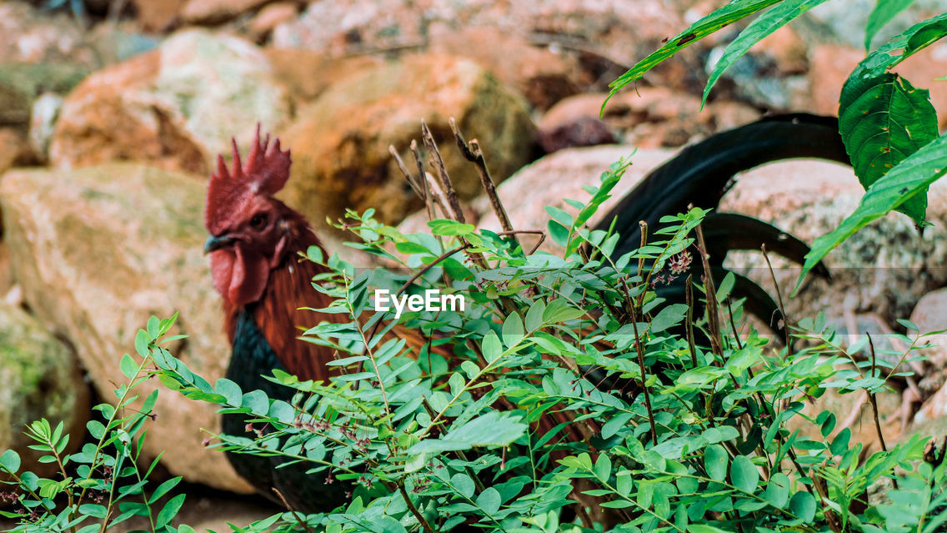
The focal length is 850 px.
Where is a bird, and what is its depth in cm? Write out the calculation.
Position in the image: (288, 280)
Opposite edges: (224, 323), (844, 157)
Size in pixels = √((844 − 224)² + (323 − 157)²) = 642 px
Real size ≈ 40.3 cm
Distance = focal length × real size / size in pixels = 850 × 40.3 / 642 = 53.4 cm
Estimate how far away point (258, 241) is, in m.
0.550
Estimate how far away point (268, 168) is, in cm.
57.5
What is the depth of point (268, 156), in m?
0.575
